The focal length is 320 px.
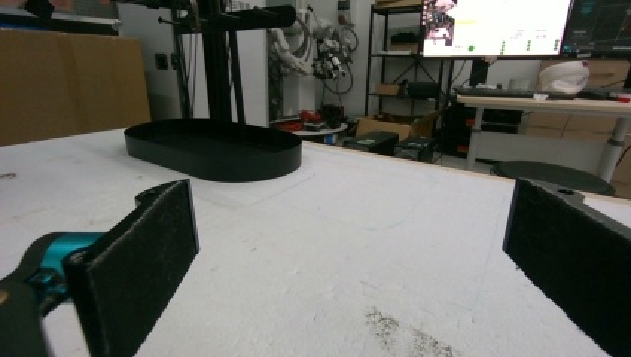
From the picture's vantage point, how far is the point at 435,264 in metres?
0.225

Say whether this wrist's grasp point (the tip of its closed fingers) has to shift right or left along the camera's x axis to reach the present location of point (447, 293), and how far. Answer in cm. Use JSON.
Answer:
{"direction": "right", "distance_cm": 7.2}

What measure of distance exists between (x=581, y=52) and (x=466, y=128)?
4.162 feet

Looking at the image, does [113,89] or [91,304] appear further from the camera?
[113,89]

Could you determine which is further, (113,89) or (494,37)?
(113,89)

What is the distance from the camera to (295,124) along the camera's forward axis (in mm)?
3159

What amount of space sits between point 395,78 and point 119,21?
2389 millimetres

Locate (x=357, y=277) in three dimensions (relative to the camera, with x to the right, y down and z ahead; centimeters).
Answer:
(2.8, 6.5, 21.2)

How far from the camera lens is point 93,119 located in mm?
1739

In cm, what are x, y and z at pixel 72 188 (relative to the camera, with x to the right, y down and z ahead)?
(-26.4, 1.1, 34.9)

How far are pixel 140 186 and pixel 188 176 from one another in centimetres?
5.3

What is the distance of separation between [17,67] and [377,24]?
9.090 feet

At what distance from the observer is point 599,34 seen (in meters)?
1.363

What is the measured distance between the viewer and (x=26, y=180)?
0.370 meters

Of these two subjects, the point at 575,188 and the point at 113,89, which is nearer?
the point at 575,188

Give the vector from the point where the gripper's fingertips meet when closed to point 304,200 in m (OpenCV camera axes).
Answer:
(-0.020, 0.016, 0.215)

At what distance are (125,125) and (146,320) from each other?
2.148 metres

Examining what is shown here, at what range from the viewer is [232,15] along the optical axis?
0.435 m

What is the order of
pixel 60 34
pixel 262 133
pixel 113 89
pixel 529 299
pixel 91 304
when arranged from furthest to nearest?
pixel 113 89 → pixel 60 34 → pixel 262 133 → pixel 529 299 → pixel 91 304

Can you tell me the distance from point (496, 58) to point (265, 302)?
1704 mm

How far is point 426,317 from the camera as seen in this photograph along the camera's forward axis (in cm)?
17.9

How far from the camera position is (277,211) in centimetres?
30.2

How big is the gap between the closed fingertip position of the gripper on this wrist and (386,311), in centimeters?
10.4

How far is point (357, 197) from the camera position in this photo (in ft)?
1.104

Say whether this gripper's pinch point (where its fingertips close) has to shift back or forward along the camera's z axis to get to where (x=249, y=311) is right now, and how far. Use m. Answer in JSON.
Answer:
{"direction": "forward", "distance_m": 0.070}

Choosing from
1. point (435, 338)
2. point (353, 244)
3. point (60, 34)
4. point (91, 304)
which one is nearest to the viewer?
point (91, 304)

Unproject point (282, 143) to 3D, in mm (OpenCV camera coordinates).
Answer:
(-50, -52, 491)
